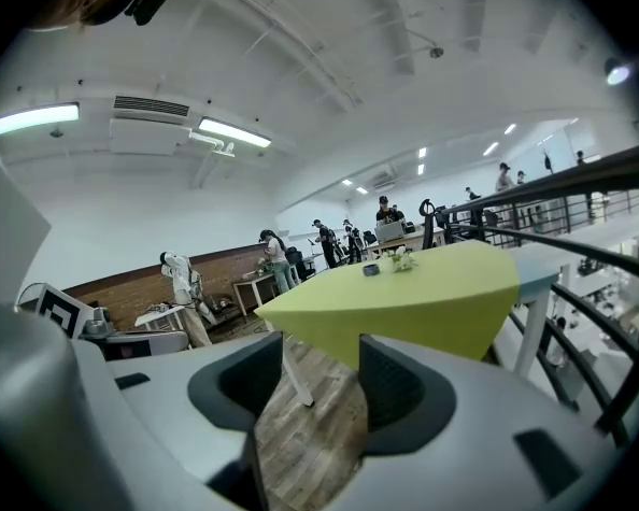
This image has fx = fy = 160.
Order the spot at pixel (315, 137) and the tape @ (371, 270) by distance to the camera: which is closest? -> the tape @ (371, 270)
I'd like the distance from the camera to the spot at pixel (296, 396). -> 0.92 m
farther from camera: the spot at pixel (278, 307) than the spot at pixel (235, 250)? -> no
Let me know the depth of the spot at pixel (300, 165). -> 3.38 m
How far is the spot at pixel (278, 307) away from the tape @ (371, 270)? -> 0.50 m
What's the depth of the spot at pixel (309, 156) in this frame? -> 3.21 m
